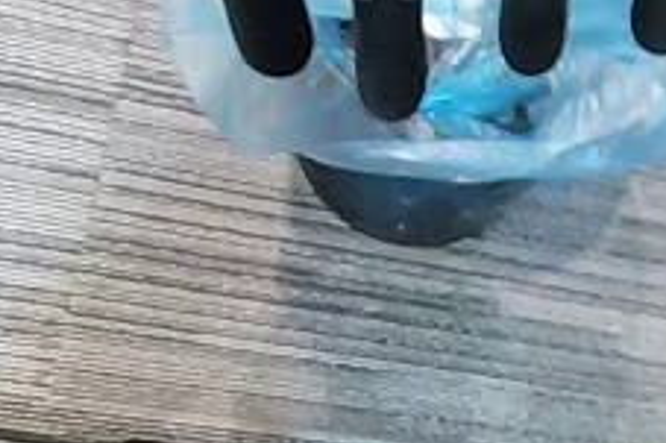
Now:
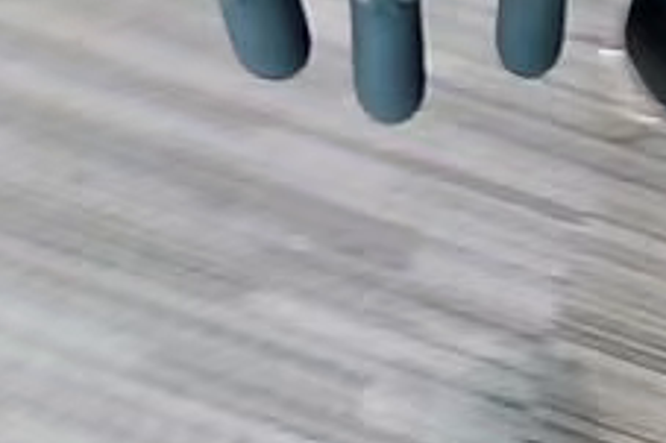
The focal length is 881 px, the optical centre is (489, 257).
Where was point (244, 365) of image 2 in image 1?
out of view
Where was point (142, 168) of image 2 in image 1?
out of view
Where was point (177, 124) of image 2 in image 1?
out of view
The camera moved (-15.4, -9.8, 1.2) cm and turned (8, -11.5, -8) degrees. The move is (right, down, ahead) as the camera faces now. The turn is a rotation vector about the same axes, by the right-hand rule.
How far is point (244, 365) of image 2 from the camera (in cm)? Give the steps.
Match in image 1: out of view, so can't triangulate
Estimated depth ~ 57.7 cm
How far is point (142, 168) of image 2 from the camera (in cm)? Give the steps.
Match in image 1: out of view, so can't triangulate
Estimated depth ~ 61.7 cm
